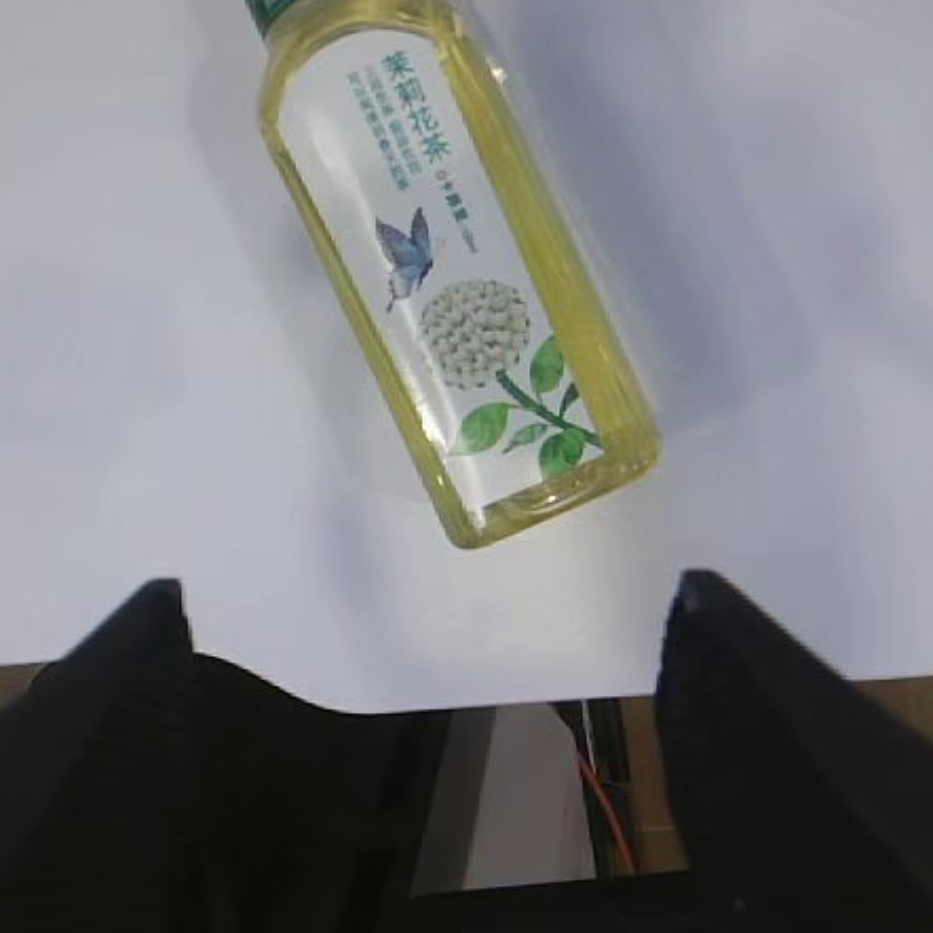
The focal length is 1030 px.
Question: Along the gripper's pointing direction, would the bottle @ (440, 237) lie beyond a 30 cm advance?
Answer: no

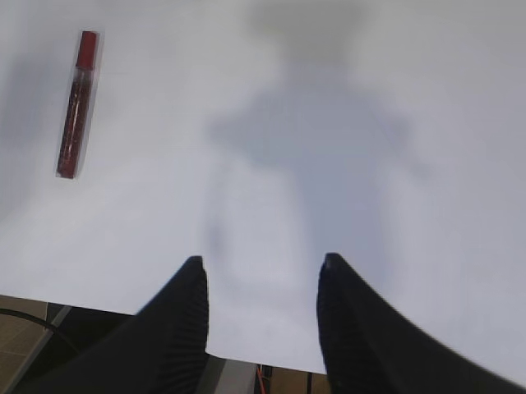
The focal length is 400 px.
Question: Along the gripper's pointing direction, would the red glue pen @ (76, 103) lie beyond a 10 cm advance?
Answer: yes

